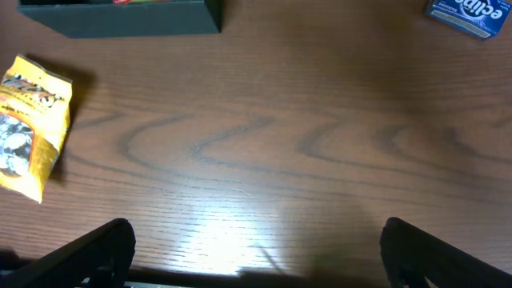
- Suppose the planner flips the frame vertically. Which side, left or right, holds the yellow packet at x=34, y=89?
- left
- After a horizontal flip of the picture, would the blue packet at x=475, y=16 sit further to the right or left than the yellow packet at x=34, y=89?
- left
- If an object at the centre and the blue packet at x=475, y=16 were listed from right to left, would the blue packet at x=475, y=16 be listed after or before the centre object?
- before
